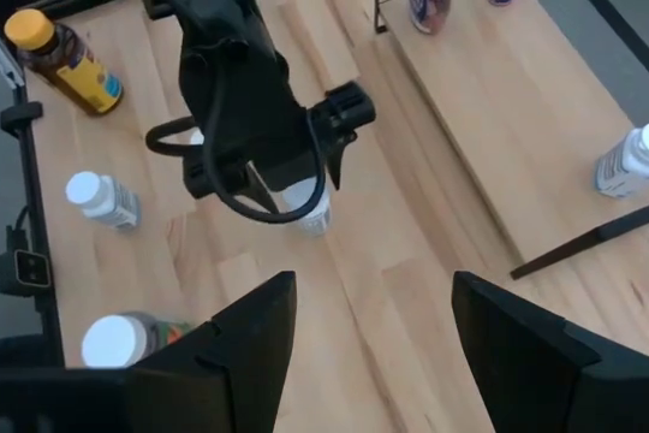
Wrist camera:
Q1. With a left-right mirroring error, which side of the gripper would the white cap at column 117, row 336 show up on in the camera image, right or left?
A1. right

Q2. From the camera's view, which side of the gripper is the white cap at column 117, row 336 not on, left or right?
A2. right

